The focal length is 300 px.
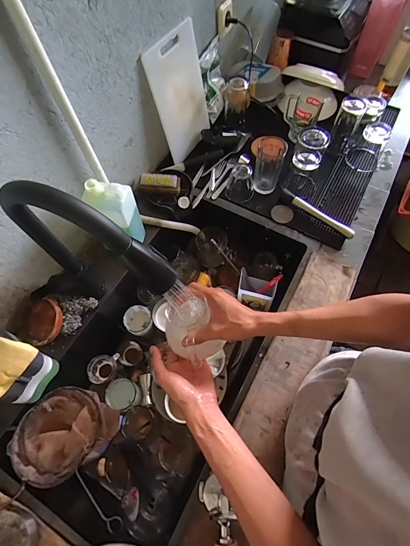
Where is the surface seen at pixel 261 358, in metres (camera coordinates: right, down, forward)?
(0.118, 0.173, 0.636)

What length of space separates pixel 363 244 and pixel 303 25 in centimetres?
82.1

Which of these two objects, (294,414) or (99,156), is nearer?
(294,414)

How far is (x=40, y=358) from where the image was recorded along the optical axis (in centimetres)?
56.1

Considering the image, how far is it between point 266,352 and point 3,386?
0.476 m

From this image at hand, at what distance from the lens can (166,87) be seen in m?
0.708

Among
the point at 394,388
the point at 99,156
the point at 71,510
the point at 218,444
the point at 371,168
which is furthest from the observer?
the point at 371,168

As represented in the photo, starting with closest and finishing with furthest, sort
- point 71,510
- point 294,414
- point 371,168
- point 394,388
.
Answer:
point 394,388 < point 294,414 < point 71,510 < point 371,168

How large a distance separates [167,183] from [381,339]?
58.7 centimetres

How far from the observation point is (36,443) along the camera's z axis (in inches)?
23.03

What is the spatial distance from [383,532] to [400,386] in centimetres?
13.4

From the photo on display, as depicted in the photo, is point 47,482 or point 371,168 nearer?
point 47,482

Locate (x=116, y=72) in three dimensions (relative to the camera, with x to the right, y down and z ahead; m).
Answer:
(-0.176, -0.403, 0.579)

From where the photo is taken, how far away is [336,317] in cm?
49.1

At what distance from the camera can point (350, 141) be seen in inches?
34.99

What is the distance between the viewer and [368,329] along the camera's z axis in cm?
48.9

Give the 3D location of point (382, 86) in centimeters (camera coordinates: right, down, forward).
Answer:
(59.4, -62.7, 96.4)

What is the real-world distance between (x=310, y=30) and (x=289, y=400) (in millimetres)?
1175

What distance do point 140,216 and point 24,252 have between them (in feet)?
0.880

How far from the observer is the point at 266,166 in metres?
0.771

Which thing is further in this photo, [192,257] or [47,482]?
[192,257]

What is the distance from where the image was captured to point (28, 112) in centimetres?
46.6

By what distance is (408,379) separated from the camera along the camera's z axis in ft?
1.085
